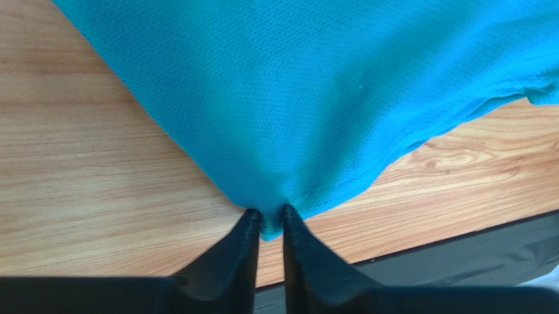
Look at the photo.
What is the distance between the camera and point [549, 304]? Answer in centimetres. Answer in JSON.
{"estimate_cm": 3.3}
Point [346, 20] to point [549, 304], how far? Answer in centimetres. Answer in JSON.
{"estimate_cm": 9.4}
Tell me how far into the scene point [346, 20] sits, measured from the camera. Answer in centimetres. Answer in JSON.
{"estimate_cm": 10.9}
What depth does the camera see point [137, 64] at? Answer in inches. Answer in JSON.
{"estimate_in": 3.7}
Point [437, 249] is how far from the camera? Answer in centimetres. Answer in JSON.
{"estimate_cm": 24.3}
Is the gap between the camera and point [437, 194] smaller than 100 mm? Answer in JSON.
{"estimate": false}
